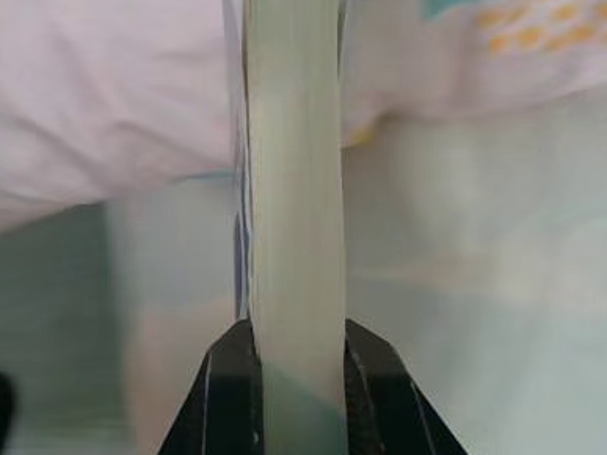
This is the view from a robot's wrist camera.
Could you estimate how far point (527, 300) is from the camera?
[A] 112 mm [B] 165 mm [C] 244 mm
C

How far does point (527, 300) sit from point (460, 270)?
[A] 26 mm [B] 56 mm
A

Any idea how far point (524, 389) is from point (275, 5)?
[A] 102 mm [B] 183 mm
B

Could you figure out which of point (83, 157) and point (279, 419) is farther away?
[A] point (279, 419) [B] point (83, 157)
B

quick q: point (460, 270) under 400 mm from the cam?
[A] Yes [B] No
A

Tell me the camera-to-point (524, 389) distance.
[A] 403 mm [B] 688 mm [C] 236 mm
C

